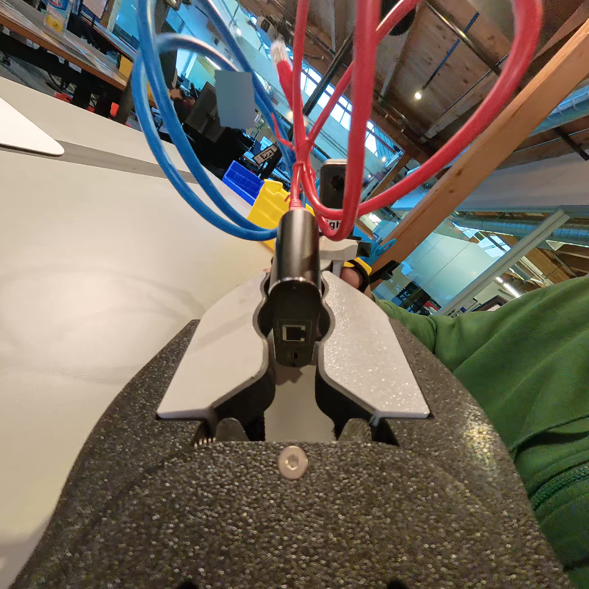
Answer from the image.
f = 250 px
**Question:** What's the depth to the point at (289, 153)?
**Answer:** 14.9 cm

**Question:** Quick one: depth of the point at (253, 168)?
**Answer:** 382.0 cm

**Question:** How far apart, point to point, are the point at (430, 278) and the point at (506, 476)?
**Answer:** 432.9 cm

